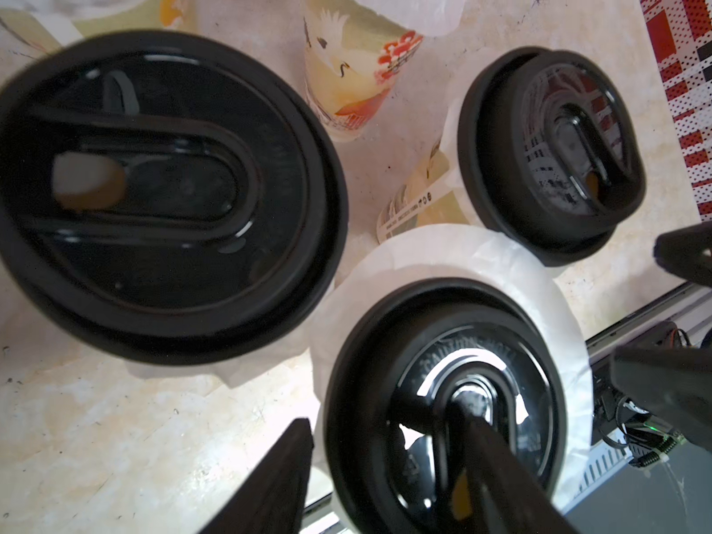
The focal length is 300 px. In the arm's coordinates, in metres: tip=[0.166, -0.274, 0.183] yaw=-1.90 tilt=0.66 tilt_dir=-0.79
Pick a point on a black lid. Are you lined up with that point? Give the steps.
Black lid: at (180, 275)
Going straight down, the gripper lands at: (385, 433)
Gap right in the image ≈ -0.056 m
Gap up in the image ≈ 0.045 m
Image right, in the arm's axes = (cos(yaw), sin(yaw)) = (cos(-1.90), sin(-1.90)) = (-0.323, -0.946)
Image up, in the arm's axes = (-sin(yaw), cos(yaw)) = (0.946, -0.323)
Move = gap right · image right + gap up · image up = -0.056 · (-0.323, -0.946) + 0.045 · (0.946, -0.323) = (0.061, 0.038) m
Goal = tip + move = (0.166, -0.274) + (0.061, 0.038) = (0.227, -0.236) m
Distance to move = √(0.061² + 0.038²) = 0.072 m
Lined up (within 0.02 m)? 0.072 ≥ 0.02, so no
